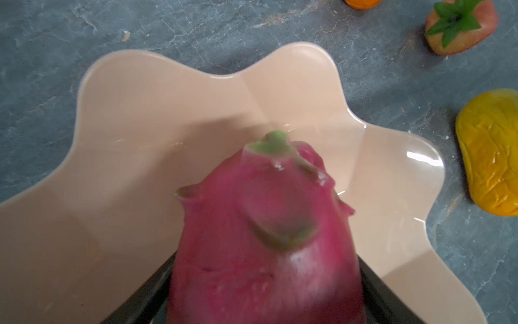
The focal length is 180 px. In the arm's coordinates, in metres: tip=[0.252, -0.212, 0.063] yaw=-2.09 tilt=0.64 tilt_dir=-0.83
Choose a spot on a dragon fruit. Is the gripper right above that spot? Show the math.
Dragon fruit: pixel (267, 266)
Spot straight below the gripper: (260, 261)
Offset right in the image ≈ -0.007 m, after correcting for the viewing angle (in raw pixels, the point is right of the landing spot)
Offset up in the image ≈ 0.014 m, after correcting for the viewing angle (in raw pixels, the point is below the landing spot)
Image right, in the arm's axes = (cos(yaw), sin(yaw)) = (cos(-2.09), sin(-2.09)) = (-0.496, -0.868)
Image up, in the arm's axes = (-sin(yaw), cos(yaw)) = (0.868, -0.496)
Move = offset right · image right + offset up · image up = -0.007 · (-0.496, -0.868) + 0.014 · (0.868, -0.496) = (0.016, -0.001) m
Target = tip + move = (0.252, -0.212) + (0.016, -0.001) = (0.268, -0.213) m
Length of the move = √(0.016² + (-0.001)²) = 0.016 m
Lined up (within 0.02 m)? 0.016 < 0.02, so yes
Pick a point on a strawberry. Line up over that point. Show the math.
Strawberry: pixel (461, 22)
Spot straight below the gripper: (260, 261)
Offset right in the image ≈ 0.207 m
Offset up in the image ≈ 0.185 m
Image right, in the arm's axes = (cos(yaw), sin(yaw)) = (cos(-2.09), sin(-2.09)) = (-0.496, -0.868)
Image up, in the arm's axes = (-sin(yaw), cos(yaw)) = (0.868, -0.496)
Move = offset right · image right + offset up · image up = 0.207 · (-0.496, -0.868) + 0.185 · (0.868, -0.496) = (0.058, -0.271) m
Target = tip + move = (0.252, -0.212) + (0.058, -0.271) = (0.310, -0.483) m
Length of the move = √(0.058² + (-0.271)²) = 0.277 m
Lined up already (within 0.02 m)? 0.277 ≥ 0.02, so no
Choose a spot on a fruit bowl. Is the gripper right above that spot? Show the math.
Fruit bowl: pixel (92, 227)
Spot straight below the gripper: (260, 261)
Offset right in the image ≈ -0.087 m
Offset up in the image ≈ 0.016 m
Image right, in the arm's axes = (cos(yaw), sin(yaw)) = (cos(-2.09), sin(-2.09)) = (-0.496, -0.868)
Image up, in the arm's axes = (-sin(yaw), cos(yaw)) = (0.868, -0.496)
Move = offset right · image right + offset up · image up = -0.087 · (-0.496, -0.868) + 0.016 · (0.868, -0.496) = (0.057, 0.068) m
Target = tip + move = (0.252, -0.212) + (0.057, 0.068) = (0.309, -0.144) m
Length of the move = √(0.057² + 0.068²) = 0.089 m
Lined up (within 0.02 m)? 0.089 ≥ 0.02, so no
